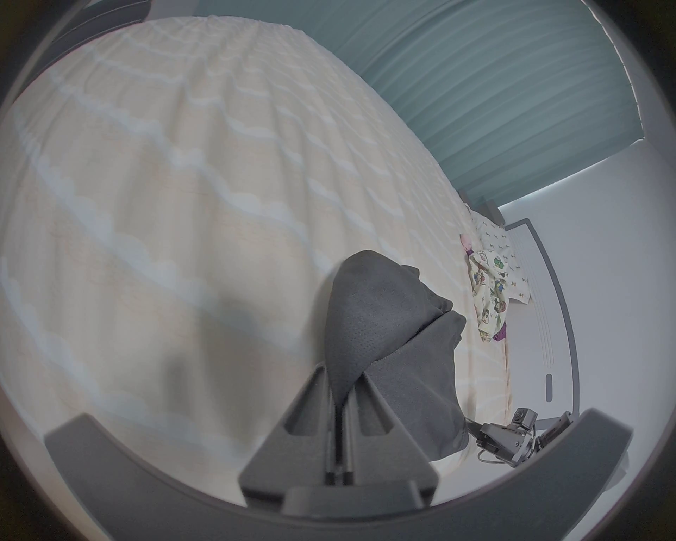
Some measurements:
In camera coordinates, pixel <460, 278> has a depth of 437 mm.
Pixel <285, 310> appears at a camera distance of 116 mm.
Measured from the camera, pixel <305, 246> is 142 mm away.
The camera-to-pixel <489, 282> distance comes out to 501 mm.
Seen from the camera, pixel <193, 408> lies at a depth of 66 mm.
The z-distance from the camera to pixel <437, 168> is 841 mm.
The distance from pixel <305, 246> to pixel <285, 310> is 53 mm.
